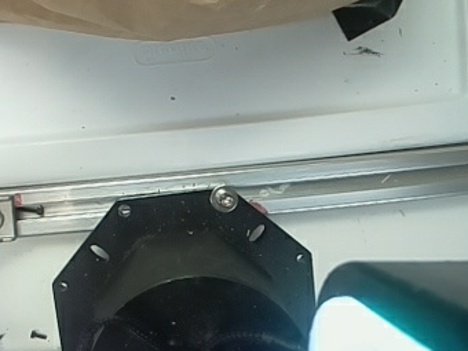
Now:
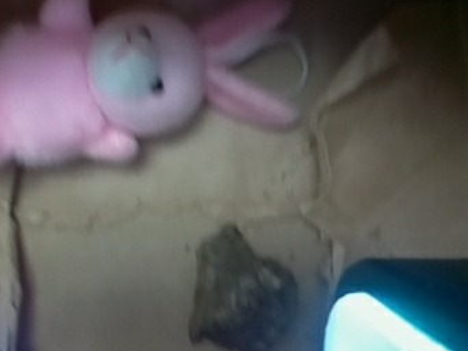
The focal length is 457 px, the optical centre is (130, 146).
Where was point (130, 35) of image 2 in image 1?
out of view
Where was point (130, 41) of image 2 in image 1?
out of view
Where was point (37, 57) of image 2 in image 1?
out of view
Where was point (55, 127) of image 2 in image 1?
out of view
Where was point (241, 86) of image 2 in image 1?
out of view
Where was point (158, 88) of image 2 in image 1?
out of view
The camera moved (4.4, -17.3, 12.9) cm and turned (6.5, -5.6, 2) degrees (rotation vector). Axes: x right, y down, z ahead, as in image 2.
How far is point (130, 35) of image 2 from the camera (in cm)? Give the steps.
Match in image 1: out of view, so can't triangulate
Estimated depth ≈ 12.1 cm
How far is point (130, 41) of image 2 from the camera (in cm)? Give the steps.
Match in image 1: out of view, so can't triangulate
Estimated depth ≈ 12.0 cm
